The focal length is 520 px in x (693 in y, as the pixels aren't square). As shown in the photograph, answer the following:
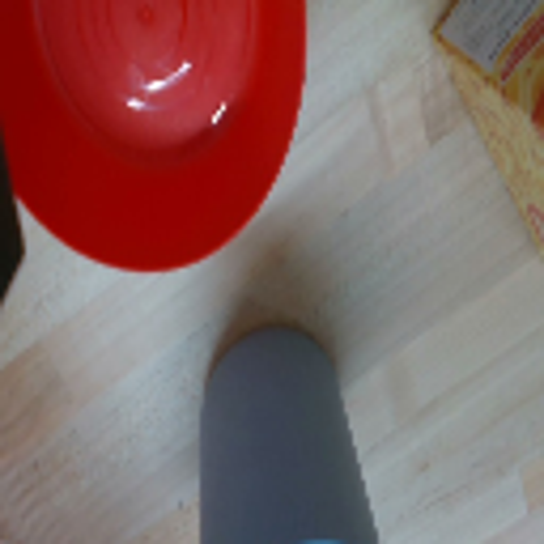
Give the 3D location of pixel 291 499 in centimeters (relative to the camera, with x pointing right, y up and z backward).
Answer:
(0.7, -6.6, -20.4)

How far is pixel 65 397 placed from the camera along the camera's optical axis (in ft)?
0.906

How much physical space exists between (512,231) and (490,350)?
0.056 m

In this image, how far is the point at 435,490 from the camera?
13.26 inches

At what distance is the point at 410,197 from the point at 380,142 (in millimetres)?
28

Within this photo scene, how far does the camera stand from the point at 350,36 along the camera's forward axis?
228 mm

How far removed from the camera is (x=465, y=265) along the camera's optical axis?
0.912 ft

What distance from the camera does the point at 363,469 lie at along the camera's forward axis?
12.70 inches

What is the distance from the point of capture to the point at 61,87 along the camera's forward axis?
211 millimetres

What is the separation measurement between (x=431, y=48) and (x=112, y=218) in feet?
0.485

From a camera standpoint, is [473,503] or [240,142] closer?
[240,142]

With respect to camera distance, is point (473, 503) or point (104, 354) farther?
point (473, 503)

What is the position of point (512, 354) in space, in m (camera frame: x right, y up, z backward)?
(0.137, -0.036, -0.304)

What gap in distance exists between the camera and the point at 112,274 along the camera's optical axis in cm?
25.4

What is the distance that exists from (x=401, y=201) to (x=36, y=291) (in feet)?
0.588

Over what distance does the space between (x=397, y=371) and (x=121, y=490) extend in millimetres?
166

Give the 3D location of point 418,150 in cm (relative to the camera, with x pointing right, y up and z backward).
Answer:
(6.9, 4.3, -25.1)

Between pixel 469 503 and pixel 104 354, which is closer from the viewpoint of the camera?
pixel 104 354

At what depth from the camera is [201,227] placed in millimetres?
206

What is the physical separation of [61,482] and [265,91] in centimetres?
20.3

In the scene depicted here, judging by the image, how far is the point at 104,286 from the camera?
0.256m
